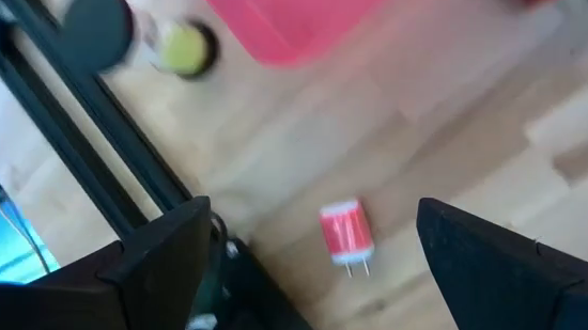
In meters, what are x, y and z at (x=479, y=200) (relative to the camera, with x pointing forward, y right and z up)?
(0.232, 0.122, -0.023)

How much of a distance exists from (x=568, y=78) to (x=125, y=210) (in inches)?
13.36

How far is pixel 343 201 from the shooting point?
0.848ft

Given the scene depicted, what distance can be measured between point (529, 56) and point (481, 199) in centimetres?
9.2

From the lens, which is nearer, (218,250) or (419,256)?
(419,256)

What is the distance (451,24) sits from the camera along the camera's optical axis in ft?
0.708

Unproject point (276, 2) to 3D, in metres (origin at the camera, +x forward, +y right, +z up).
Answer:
(0.243, -0.013, 0.116)

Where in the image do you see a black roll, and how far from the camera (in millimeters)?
(97,27), 174 millimeters

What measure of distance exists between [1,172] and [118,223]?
0.578ft

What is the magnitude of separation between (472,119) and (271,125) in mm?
137

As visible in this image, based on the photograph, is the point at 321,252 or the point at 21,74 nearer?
the point at 321,252

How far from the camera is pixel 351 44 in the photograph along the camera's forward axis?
0.235m

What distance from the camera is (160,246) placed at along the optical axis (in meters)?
0.072

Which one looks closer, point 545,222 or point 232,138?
point 545,222

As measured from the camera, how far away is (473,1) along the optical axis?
0.210 meters

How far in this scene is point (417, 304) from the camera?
258 millimetres

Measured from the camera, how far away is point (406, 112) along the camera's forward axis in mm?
234

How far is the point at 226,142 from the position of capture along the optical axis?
27.7 cm
